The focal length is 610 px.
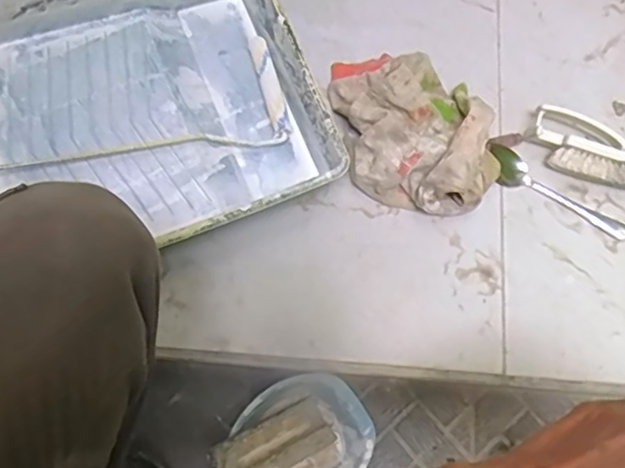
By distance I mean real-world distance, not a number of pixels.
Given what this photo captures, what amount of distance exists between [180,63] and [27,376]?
16.87 inches

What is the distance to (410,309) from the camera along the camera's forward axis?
0.633m

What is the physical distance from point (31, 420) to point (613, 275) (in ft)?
1.887

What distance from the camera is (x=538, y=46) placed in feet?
2.369

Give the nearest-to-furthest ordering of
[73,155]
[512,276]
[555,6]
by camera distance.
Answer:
[73,155] → [512,276] → [555,6]

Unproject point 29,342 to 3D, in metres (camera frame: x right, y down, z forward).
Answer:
(-0.146, 0.056, 0.310)

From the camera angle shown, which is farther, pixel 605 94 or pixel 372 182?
pixel 605 94

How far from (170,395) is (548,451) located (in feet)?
1.412

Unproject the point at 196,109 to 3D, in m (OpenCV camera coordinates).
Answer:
(-0.124, -0.132, 0.646)

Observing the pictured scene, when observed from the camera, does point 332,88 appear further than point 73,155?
Yes

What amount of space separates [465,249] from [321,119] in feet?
0.672

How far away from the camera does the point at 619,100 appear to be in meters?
0.713

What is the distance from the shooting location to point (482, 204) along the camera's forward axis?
0.664 m

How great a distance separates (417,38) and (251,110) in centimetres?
21.7

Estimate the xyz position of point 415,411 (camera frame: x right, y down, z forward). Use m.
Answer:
(0.112, 0.196, 0.686)

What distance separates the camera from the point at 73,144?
0.609m

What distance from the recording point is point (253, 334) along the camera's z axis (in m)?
0.623

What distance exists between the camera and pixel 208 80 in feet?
2.167

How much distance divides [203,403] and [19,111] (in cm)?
36.2

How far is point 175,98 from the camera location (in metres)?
0.637

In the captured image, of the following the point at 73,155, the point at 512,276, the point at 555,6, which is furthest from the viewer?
the point at 555,6

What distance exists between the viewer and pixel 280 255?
644 mm

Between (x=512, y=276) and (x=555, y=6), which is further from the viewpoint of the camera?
(x=555, y=6)
